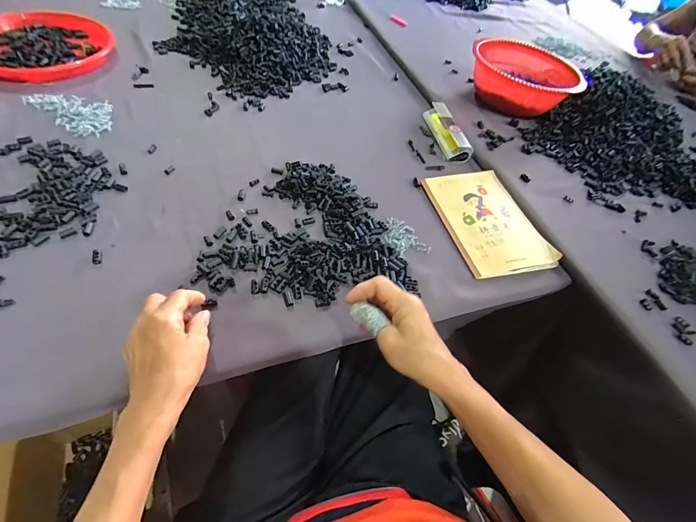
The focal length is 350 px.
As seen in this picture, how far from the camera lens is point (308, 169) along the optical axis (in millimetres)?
559

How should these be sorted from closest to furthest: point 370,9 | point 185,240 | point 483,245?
1. point 185,240
2. point 483,245
3. point 370,9

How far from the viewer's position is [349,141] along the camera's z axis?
68.0 cm

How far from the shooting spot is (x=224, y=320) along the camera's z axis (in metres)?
0.402

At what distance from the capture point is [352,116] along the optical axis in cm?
73.9

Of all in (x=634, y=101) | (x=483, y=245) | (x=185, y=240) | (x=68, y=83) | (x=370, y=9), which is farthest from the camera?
(x=370, y=9)

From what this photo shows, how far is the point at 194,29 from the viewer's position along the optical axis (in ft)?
2.619

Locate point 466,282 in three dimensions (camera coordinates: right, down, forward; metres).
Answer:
(0.167, 0.031, 0.491)

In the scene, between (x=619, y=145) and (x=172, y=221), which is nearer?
(x=172, y=221)

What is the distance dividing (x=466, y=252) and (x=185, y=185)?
435 mm

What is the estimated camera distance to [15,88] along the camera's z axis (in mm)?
615

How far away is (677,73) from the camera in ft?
3.441

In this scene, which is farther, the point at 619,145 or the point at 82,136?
the point at 619,145

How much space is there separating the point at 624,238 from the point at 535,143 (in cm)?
26.0

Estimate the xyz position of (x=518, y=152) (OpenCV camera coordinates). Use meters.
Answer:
(0.341, -0.218, 0.693)

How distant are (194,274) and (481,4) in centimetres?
146.3

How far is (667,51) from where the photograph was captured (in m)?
1.086

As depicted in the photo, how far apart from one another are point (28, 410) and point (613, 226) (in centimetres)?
83.5

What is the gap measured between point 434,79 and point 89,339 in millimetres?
903

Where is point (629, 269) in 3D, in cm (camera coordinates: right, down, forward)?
(43.7, 1.3, 53.8)

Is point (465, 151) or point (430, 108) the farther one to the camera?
point (430, 108)

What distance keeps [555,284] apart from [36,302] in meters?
0.677

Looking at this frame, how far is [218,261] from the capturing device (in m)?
0.443
